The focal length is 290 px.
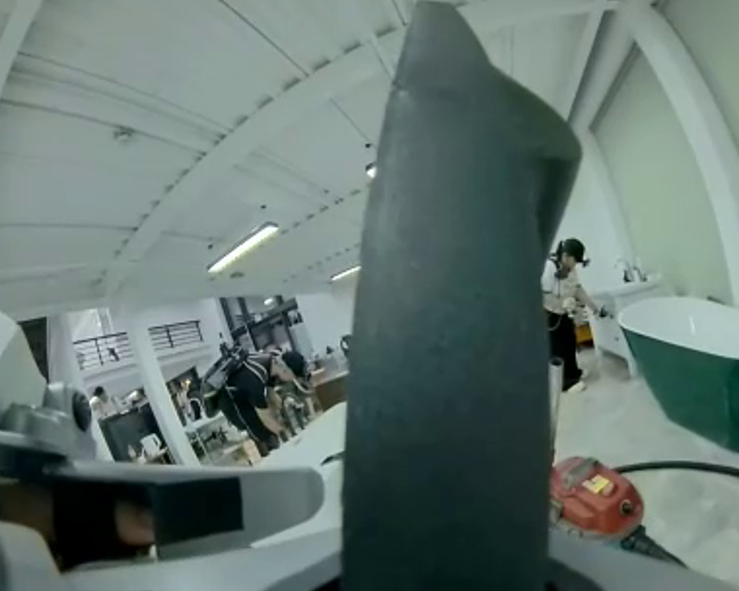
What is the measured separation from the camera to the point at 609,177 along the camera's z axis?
251.3 cm

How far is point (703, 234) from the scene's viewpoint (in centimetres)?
128.3

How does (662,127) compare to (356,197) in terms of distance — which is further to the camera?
(356,197)

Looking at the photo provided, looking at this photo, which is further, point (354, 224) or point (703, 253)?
point (354, 224)

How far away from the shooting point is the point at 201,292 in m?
5.044

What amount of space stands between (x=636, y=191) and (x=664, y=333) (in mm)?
1584

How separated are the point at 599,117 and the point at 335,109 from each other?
2.574 m

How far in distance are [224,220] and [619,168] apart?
14.078 ft

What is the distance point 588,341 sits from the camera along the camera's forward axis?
3100 mm

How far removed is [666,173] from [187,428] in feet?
18.999

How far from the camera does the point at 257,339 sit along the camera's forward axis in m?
6.406

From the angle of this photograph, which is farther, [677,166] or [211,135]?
[211,135]

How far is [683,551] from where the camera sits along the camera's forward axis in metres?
0.362

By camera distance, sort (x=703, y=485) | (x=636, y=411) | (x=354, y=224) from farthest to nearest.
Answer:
(x=354, y=224) → (x=636, y=411) → (x=703, y=485)

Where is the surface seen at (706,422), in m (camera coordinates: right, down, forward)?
(1.612, 0.529, 0.737)

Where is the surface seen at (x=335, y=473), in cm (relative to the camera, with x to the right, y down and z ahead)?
(-16.3, 68.9, 104.1)

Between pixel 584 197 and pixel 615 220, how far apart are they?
28.00 inches

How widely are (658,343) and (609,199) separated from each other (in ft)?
7.282

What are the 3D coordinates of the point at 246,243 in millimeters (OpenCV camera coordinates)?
(-1455, -630, 3559)

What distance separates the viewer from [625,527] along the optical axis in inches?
15.67

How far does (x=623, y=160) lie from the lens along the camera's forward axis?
2.168 metres

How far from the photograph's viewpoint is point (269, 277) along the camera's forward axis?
218.48 inches

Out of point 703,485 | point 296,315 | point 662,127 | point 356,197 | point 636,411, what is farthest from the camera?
point 296,315
